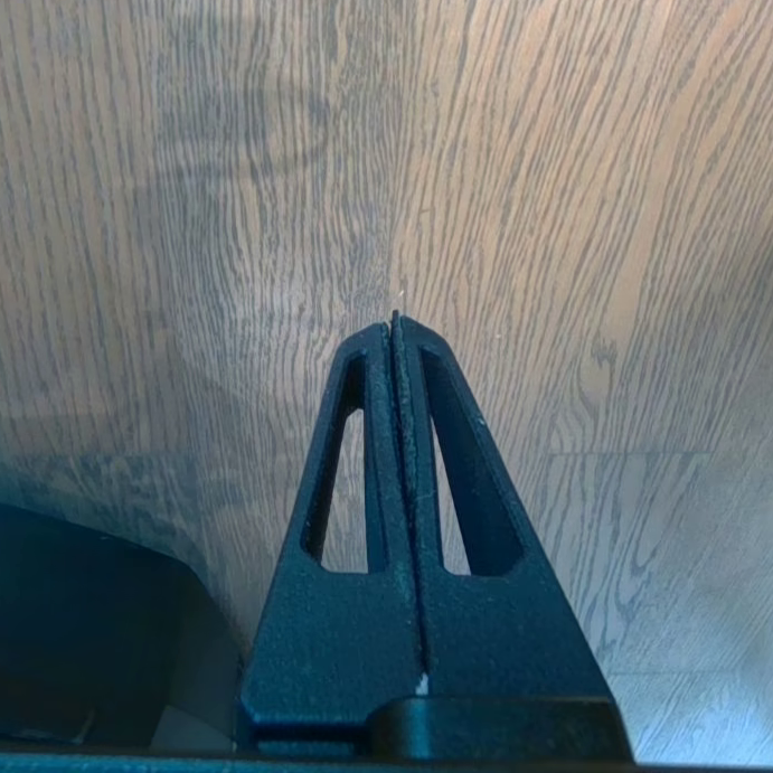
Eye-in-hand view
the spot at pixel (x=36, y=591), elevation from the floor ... 0.08 m
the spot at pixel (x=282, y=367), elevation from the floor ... 0.00 m
